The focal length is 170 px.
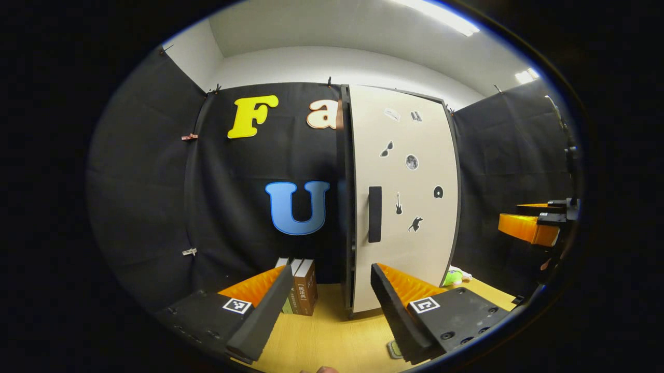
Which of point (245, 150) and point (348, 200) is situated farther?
point (245, 150)

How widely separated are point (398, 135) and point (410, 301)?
1.439 ft

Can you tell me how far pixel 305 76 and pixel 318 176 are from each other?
76.9 centimetres

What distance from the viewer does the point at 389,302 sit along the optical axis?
82mm

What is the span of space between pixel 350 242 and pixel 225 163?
747 millimetres

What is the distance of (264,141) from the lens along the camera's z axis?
0.791 meters

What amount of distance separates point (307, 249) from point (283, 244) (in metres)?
0.132

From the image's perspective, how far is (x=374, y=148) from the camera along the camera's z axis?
40.3cm

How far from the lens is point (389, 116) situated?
40.6 centimetres

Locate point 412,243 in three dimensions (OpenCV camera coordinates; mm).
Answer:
(232, 175, 406)

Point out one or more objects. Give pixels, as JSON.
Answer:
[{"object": "tabletop", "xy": [332, 332]}]

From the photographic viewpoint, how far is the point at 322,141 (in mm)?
842

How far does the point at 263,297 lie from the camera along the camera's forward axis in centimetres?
8.3

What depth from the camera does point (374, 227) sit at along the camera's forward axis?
38.8cm

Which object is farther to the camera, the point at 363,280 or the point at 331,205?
the point at 331,205

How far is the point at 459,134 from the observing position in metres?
0.940

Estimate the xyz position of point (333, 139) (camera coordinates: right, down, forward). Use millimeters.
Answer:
(14, -302, 849)
